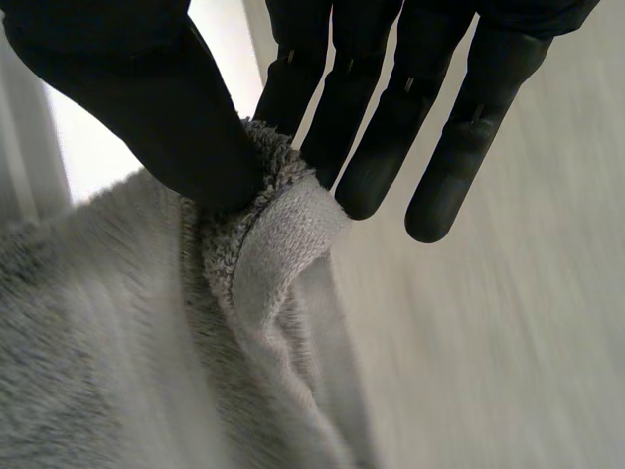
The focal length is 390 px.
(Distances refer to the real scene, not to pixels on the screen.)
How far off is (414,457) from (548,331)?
274 mm

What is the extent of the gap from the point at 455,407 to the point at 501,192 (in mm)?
327

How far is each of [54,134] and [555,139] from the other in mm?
602

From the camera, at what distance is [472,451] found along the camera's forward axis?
1.884ft

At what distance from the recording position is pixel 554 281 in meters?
0.55

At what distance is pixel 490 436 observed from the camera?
567 millimetres

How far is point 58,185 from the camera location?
0.803ft

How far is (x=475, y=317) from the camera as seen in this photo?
1.903ft

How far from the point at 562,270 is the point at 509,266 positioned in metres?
0.07

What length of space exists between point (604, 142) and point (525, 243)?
0.564 feet

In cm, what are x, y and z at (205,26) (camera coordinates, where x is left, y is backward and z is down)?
(15.0, -53.8, -29.1)

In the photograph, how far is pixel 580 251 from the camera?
1.773 ft

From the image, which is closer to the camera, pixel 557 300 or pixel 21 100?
pixel 21 100

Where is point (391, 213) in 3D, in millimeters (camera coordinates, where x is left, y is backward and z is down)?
(-126, -625, -34)

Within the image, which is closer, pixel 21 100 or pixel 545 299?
pixel 21 100

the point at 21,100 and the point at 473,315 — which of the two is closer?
the point at 21,100

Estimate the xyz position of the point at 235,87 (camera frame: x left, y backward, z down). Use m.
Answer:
(0.116, -0.585, -0.221)

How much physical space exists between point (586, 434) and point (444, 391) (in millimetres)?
184

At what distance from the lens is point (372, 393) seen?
0.62 metres

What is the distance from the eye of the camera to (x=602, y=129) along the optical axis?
53.8cm

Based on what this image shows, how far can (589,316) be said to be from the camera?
1.752 feet
